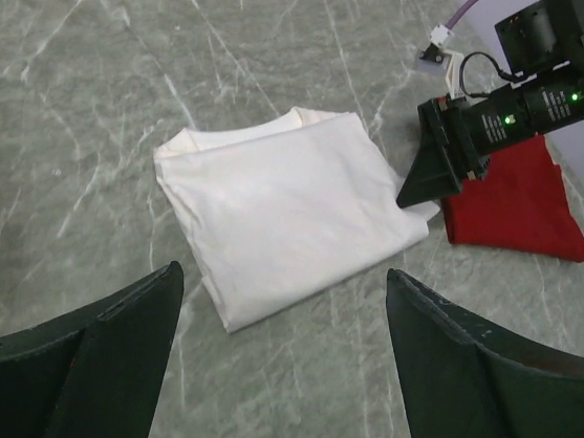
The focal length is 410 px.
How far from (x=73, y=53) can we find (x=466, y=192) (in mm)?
504

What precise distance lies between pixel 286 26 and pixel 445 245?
384 millimetres

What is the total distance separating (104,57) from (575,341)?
27.11 inches

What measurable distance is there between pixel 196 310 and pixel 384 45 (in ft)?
1.734

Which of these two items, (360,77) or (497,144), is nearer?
(497,144)

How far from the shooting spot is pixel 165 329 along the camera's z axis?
0.132 metres

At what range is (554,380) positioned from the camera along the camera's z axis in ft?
0.166

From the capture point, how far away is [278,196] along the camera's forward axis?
44.2 cm

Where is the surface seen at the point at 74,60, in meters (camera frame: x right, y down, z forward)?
(-0.236, -0.173, 0.450)

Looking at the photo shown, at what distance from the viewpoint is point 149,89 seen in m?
0.468

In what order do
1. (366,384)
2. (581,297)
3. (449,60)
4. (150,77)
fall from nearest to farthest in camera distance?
(366,384)
(449,60)
(150,77)
(581,297)

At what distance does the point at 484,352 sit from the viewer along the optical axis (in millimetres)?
74

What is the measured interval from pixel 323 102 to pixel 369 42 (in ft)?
0.589

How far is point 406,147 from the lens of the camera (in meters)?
0.581

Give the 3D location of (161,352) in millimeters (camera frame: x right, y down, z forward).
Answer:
(-41, 42, 129)

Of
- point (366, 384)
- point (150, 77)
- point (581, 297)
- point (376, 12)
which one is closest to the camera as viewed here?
point (366, 384)

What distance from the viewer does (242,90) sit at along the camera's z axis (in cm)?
51.8

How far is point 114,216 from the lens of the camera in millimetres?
390

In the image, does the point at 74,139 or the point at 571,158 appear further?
the point at 571,158

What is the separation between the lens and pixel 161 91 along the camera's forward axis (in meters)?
0.473

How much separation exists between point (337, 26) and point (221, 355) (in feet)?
1.730

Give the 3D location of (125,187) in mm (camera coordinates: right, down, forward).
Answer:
(-164, -31, 407)

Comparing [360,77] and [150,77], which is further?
[360,77]
